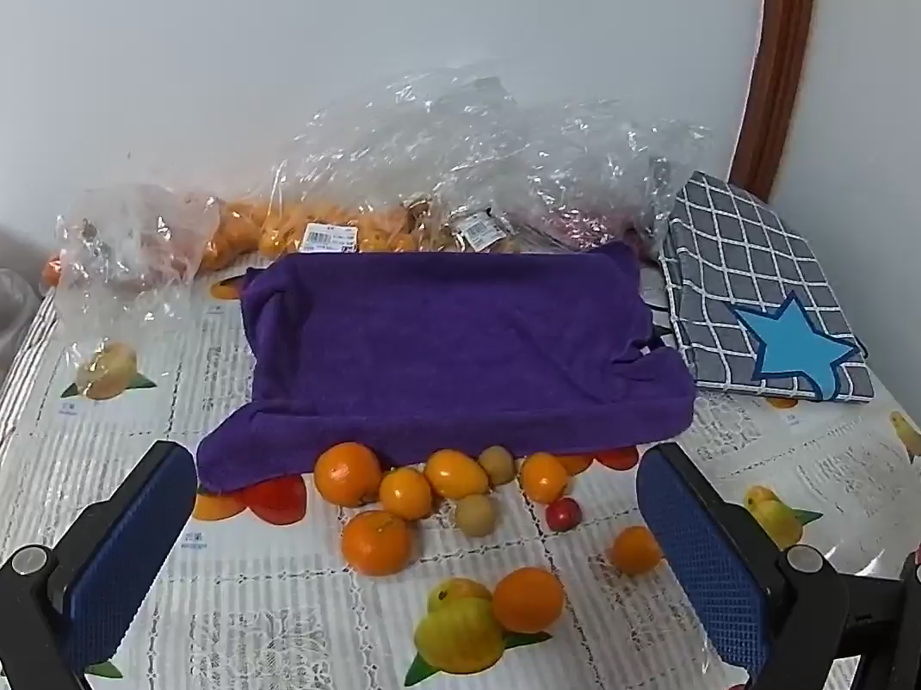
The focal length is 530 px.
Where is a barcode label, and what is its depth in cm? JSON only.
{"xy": [319, 239], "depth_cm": 54.4}
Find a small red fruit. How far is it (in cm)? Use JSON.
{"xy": [563, 515], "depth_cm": 30.8}
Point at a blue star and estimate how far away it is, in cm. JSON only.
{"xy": [788, 341], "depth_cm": 44.7}
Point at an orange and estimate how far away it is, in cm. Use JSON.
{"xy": [529, 596], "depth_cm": 25.1}
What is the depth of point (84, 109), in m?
0.51
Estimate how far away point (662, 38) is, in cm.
60.3
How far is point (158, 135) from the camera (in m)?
0.55
